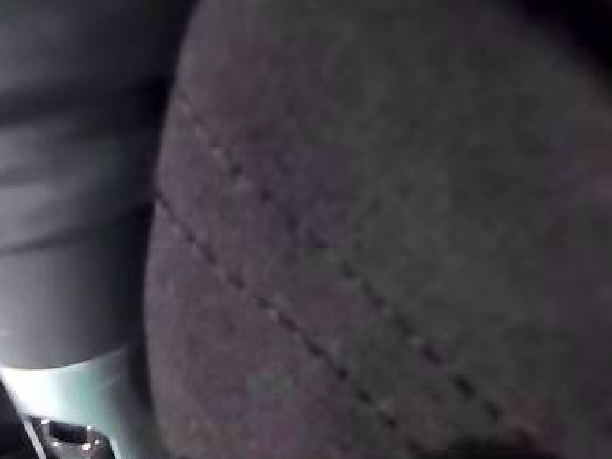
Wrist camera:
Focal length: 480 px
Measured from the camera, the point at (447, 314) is 0.067 m away.
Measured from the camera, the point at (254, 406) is 0.070 m away.
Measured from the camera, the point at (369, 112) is 0.064 m away.
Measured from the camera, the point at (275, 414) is 0.070 m away.
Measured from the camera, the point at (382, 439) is 0.066 m away.
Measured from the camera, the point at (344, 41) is 0.063 m away.
